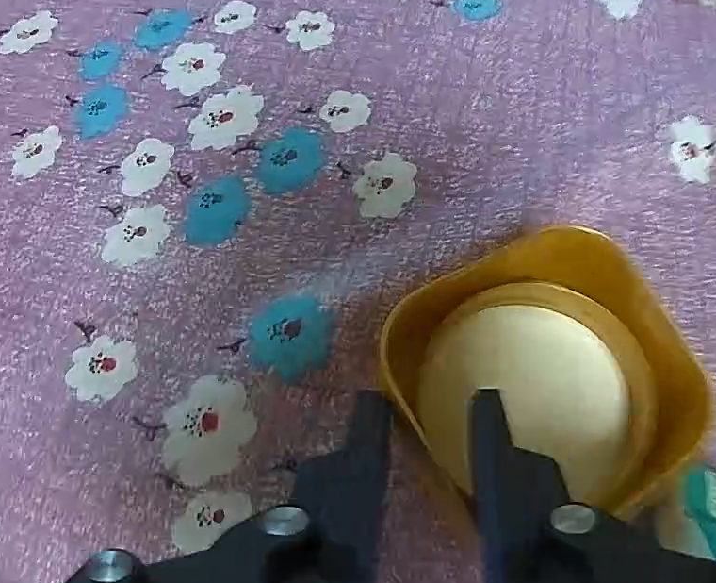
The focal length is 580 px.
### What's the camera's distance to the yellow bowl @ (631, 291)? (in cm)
12.2 centimetres.

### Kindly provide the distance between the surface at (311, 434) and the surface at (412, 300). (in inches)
The distance is about 1.7 inches.

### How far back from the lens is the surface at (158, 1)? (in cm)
Looks like 19.9 centimetres.

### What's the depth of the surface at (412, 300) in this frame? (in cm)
I'd estimate 12.4 centimetres.

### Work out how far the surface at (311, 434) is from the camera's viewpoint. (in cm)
13.8 centimetres from the camera.

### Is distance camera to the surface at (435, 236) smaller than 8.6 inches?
Yes.

